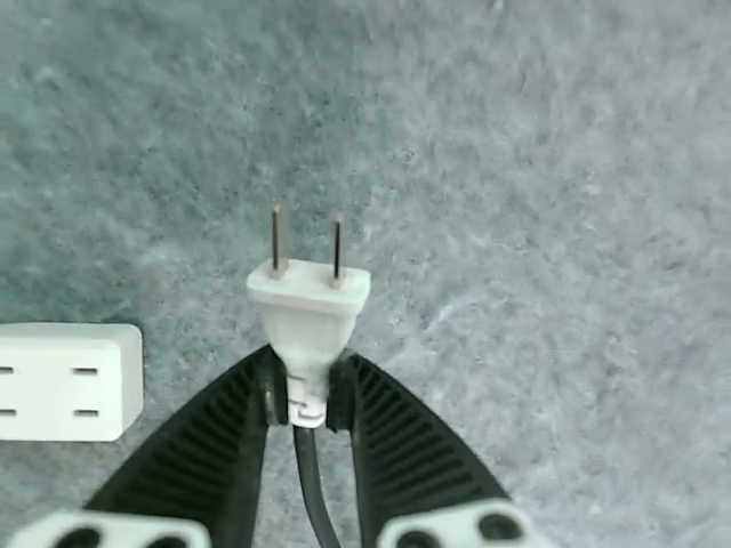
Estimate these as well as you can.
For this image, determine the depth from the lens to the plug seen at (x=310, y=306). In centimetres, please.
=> roughly 11.1 cm
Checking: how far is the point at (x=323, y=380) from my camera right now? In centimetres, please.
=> roughly 12.3 cm
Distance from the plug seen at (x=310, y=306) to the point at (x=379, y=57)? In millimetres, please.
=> roughly 96 mm
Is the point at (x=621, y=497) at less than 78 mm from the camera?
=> no
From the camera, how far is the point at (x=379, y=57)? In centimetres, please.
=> roughly 16.7 cm
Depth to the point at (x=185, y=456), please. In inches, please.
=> roughly 3.6 in
